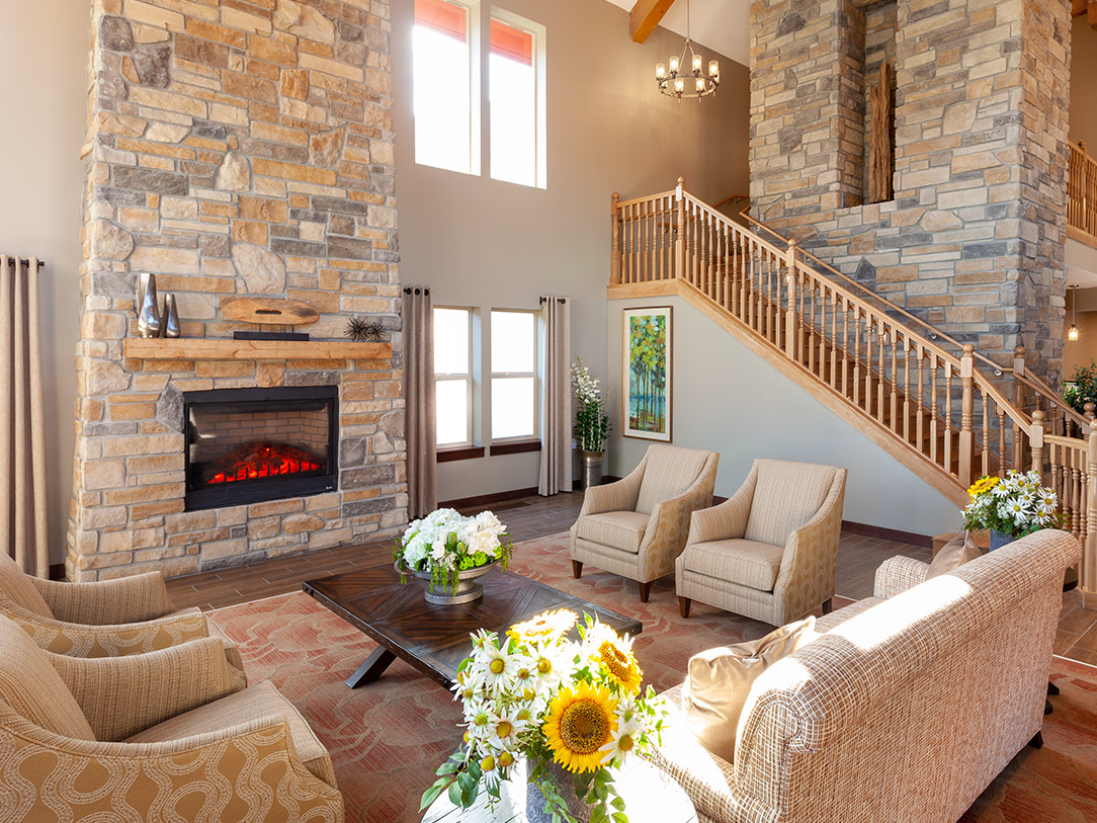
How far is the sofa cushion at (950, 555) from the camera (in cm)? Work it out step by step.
Endpoints: (925, 577), (979, 547)
Physical size ≈ 27.4 cm
Size in pixels = √((979 − 925)² + (577 − 547)²) = 62 px
Focal length ≈ 690 px
Depth = focal length × physical size / size in pixels = 690 × 27.4 / 62 = 304.9 cm
